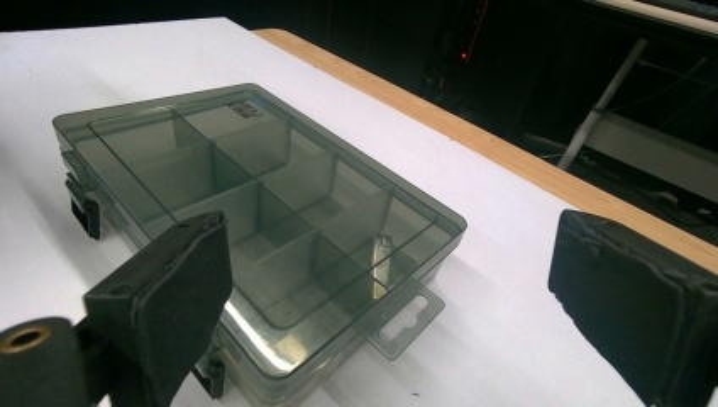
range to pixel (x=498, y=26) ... 164.3 centimeters.
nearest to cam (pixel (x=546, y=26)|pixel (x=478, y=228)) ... Pixel (x=478, y=228).
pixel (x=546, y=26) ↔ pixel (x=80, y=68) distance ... 149.6 centimeters.
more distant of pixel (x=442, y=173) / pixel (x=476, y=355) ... Pixel (x=442, y=173).
